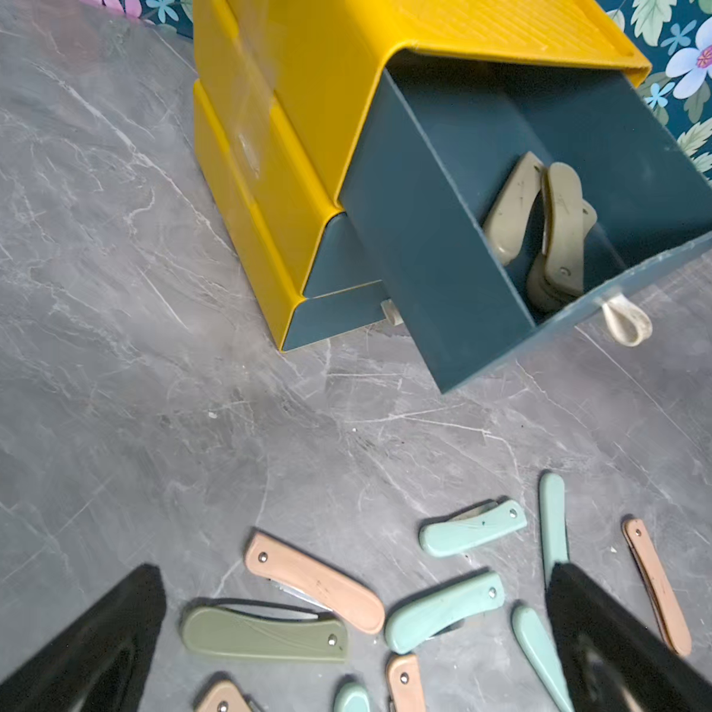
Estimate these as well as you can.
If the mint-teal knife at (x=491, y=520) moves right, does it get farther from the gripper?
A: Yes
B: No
A
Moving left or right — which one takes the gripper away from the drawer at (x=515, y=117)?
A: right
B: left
B
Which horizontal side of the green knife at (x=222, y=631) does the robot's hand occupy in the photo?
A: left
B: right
B
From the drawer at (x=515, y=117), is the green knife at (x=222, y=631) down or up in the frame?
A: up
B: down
B
